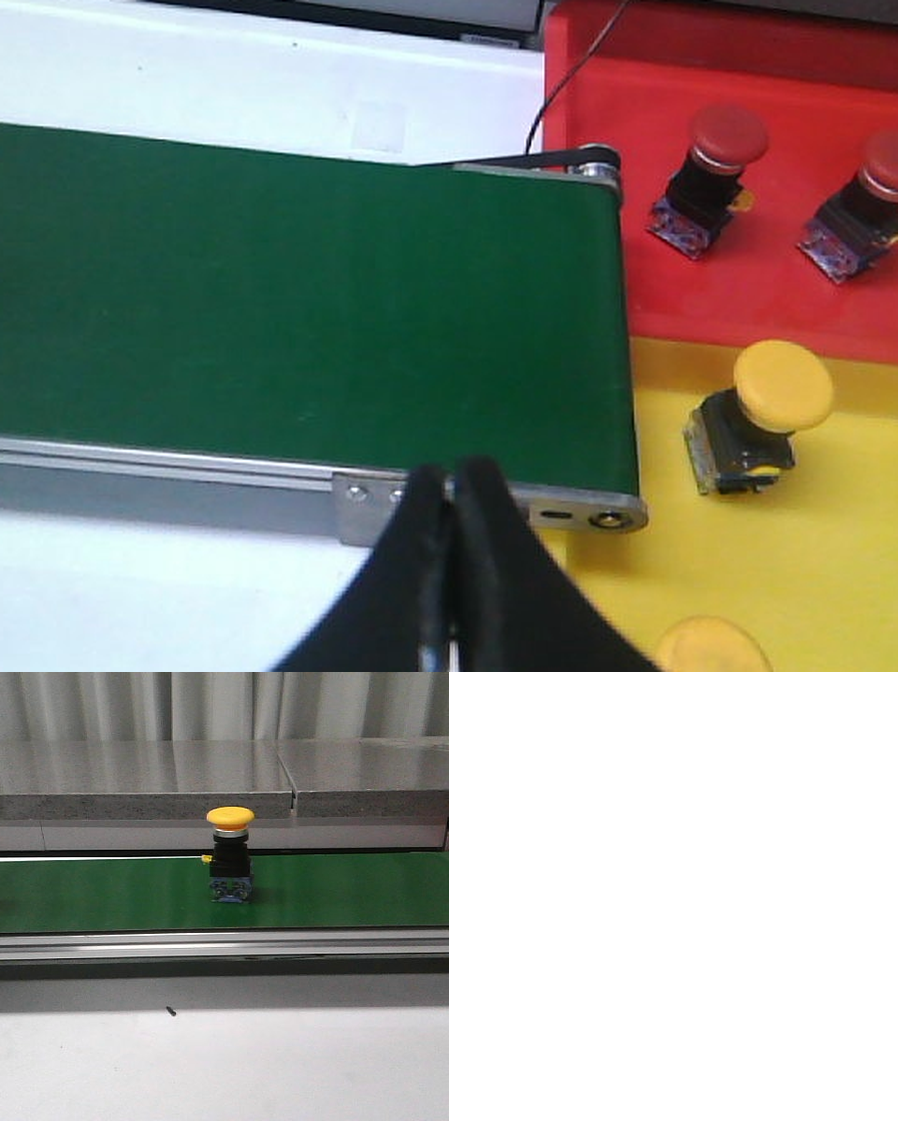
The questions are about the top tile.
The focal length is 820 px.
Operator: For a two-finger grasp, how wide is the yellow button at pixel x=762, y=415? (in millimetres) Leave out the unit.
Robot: 36
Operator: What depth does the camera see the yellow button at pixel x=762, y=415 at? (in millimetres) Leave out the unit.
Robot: 306
